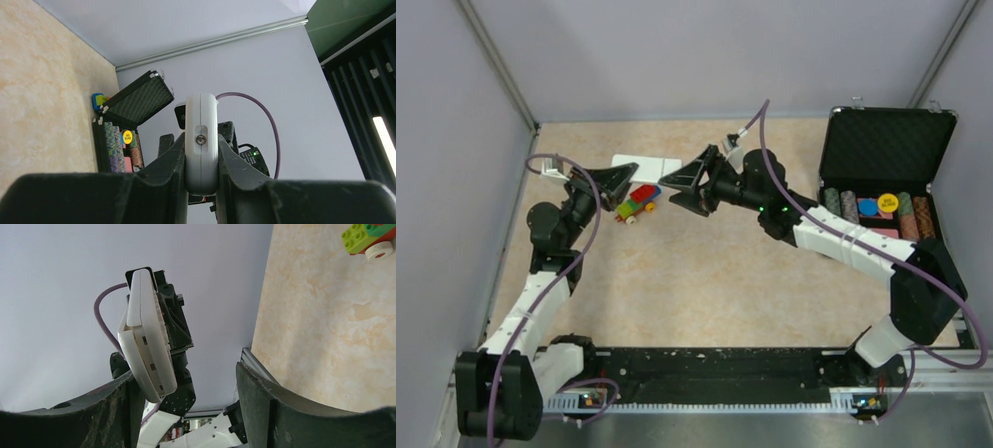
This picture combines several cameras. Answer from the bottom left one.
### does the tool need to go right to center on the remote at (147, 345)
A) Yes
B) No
B

